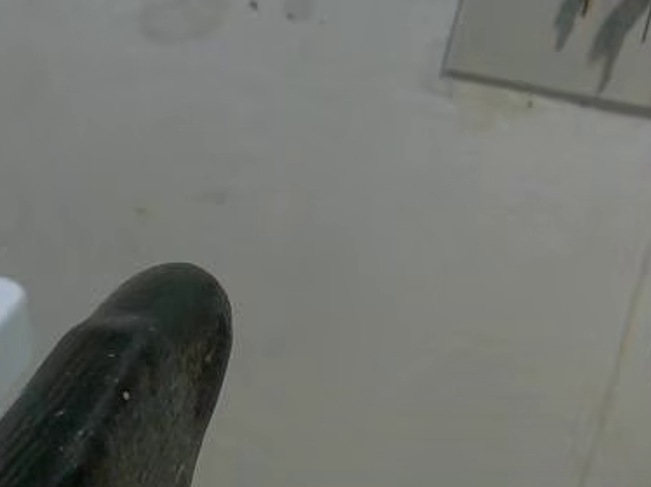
What distance is the spot at (26,444) from the camera at? (Unit: cm) No need to be exact. Leave out the unit.

6

Compared with the spot at (18,305), is the spot at (16,127) closer to the camera? Write 1 for yes and 0 for no.

0

I'm trying to figure out if the spot at (98,322) or the spot at (258,94) is closer to the camera. Which?

spot at (98,322)

